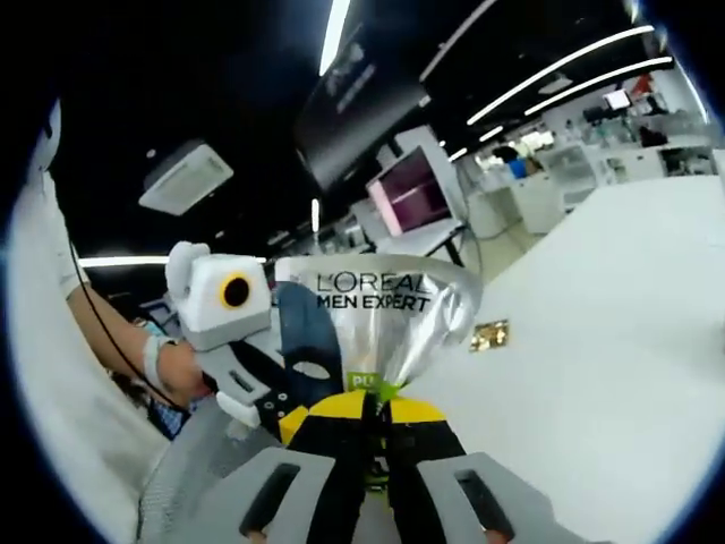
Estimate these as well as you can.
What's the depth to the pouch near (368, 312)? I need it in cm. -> 11
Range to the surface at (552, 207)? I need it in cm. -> 204
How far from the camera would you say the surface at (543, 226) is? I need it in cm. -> 229
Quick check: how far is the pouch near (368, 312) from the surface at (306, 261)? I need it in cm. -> 4
